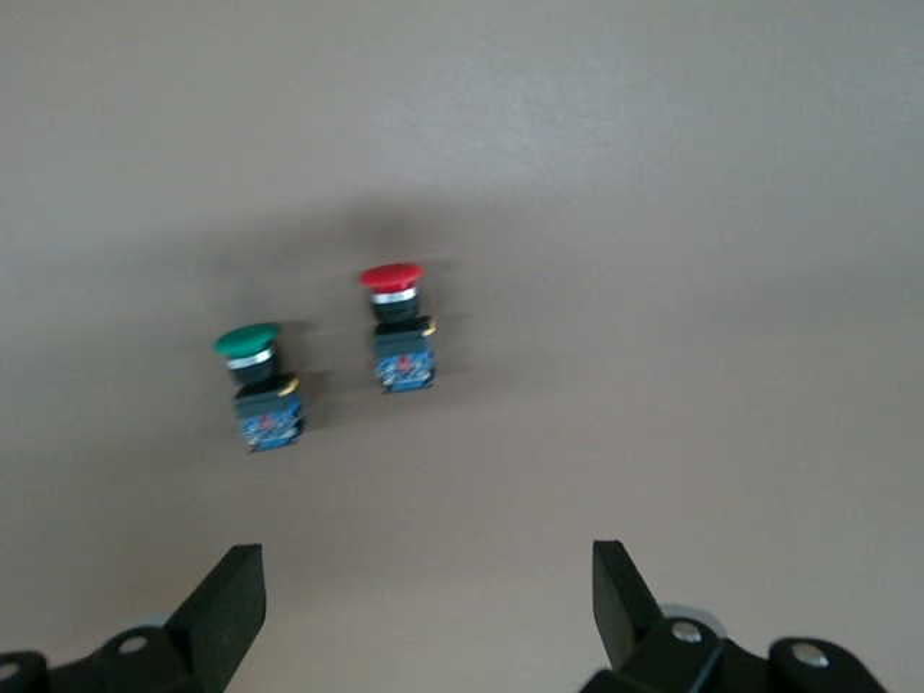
> If you covered the half of the photo that doesn't show the green-capped button at 241,342, which half would stay visible, right or left?
left
> Would a robot be mistaken if it reported that the red button at 390,277 appears right of the green-capped button at 241,342 in the camera image?
no
